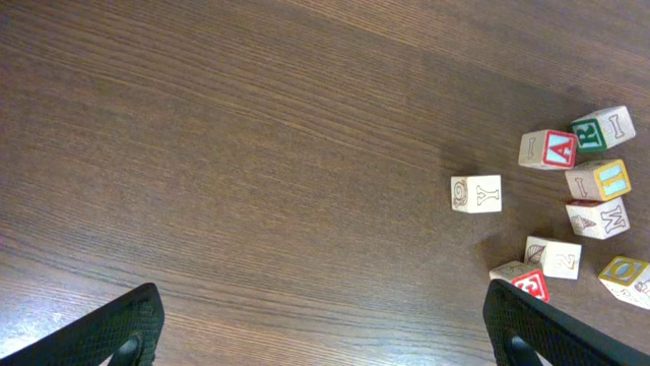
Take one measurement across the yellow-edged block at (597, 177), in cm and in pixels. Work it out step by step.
Physical size ≈ 3.6 cm
Edge pixels: (592, 161), (604, 200)
Size in the image = sqrt((604 - 592)^2 + (200 - 161)^2) = 41 px
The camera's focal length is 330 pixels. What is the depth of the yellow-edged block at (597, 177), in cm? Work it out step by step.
Distance from the camera = focal length * physical size / size in the image = 330 * 3.6 / 41 = 29.0 cm
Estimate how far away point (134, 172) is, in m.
0.27
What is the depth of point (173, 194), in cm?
27.4
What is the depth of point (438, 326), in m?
0.30
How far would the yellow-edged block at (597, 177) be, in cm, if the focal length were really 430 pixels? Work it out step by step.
Distance from the camera = focal length * physical size / size in the image = 430 * 3.6 / 41 = 37.8 cm
